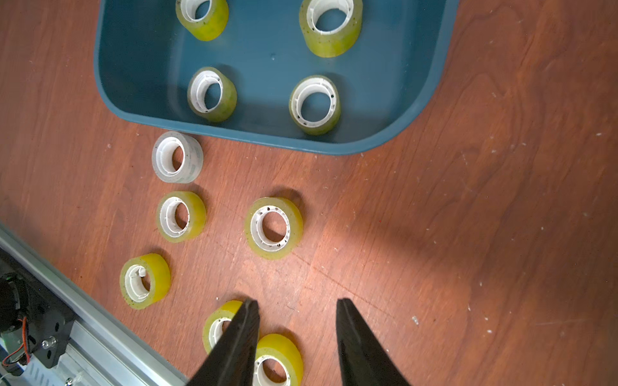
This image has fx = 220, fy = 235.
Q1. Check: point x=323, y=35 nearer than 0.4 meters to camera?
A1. Yes

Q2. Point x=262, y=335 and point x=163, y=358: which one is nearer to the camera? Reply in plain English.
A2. Going with point x=262, y=335.

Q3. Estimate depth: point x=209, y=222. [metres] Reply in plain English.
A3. Looks like 0.212 meters.

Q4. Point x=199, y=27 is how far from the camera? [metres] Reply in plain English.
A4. Estimated at 0.197 meters.

